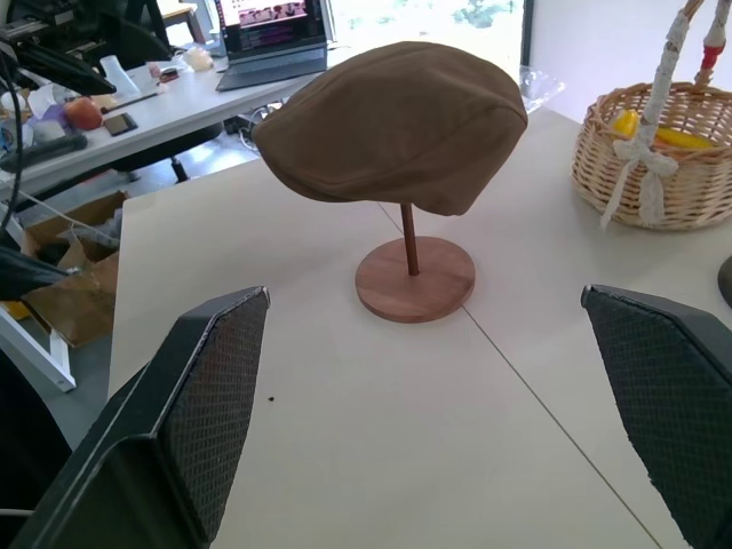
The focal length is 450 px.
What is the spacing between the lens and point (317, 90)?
1.174 ft

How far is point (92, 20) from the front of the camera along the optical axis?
1.163ft

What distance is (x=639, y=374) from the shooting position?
8.3 cm

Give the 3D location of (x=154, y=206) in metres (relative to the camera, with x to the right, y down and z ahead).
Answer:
(-0.345, -0.116, 0.760)

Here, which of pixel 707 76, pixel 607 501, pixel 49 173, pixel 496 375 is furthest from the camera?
pixel 49 173

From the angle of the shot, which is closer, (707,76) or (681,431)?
(681,431)

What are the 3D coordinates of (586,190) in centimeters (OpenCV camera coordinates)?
(28.1, -10.7, 56.8)

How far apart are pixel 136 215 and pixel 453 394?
60.3 centimetres

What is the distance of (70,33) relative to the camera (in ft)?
1.147

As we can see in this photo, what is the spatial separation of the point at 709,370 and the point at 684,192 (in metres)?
0.524

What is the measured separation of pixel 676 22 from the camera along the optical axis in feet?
1.376

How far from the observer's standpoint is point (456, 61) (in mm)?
370

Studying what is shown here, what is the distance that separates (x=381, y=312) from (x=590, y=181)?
0.312m

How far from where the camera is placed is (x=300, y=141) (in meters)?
0.345

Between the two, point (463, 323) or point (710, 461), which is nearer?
point (710, 461)

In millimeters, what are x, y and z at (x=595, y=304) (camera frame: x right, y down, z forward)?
(52, 6, 100)

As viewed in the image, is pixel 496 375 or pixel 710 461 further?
pixel 496 375

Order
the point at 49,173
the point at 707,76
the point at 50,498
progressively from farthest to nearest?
the point at 49,173 > the point at 707,76 > the point at 50,498

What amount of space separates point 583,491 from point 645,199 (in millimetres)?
332

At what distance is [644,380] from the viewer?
0.082 metres

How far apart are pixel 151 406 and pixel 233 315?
0.083 feet

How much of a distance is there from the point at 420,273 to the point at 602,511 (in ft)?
0.912

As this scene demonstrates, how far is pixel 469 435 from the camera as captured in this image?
370mm
